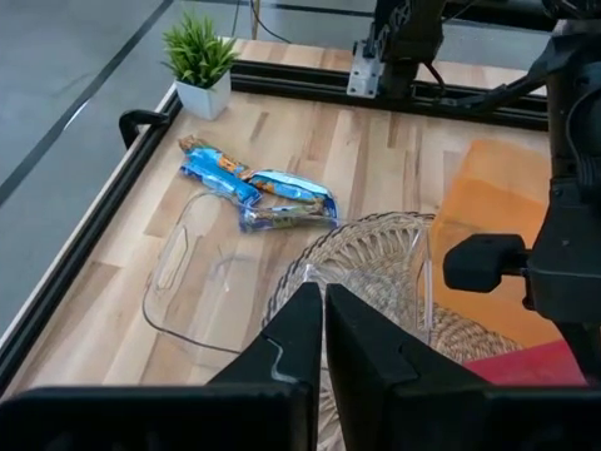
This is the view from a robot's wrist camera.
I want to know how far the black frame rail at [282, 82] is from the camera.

About 727 mm.

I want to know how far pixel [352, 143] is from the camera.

About 653 mm.

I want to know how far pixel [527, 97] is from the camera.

About 708 mm.

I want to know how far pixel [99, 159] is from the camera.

About 1799 mm.

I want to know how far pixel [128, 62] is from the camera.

About 2281 mm.

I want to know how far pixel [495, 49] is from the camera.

About 1971 mm.

